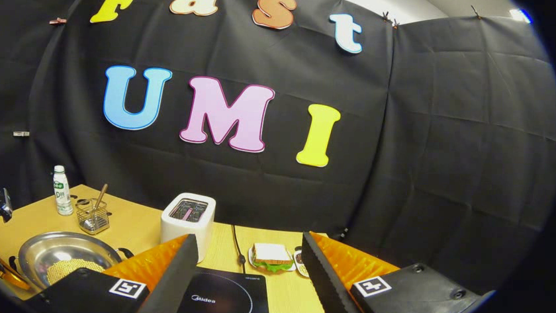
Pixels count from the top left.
| more distant: the spot at (131, 278) or the spot at (286, 184) | spot at (286, 184) |
| more distant: the spot at (169, 249) or the spot at (289, 119) | spot at (289, 119) |
| line length the spot at (289, 119) to the spot at (119, 136) (metres) | 0.78 |
| the spot at (132, 134) camera depth (metres) | 0.79 |
| estimated 3D distance, the spot at (131, 278) to the spot at (286, 184) (metres) | 0.95 |
| camera range to the spot at (119, 136) (metres) | 0.76 |
